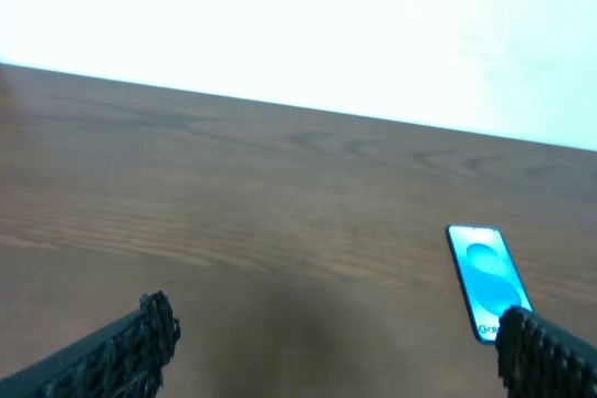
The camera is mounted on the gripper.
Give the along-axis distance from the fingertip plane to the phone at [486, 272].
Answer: 27.1 centimeters
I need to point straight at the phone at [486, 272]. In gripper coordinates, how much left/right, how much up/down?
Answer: 17.8 centimeters to the right, then 19.2 centimeters down
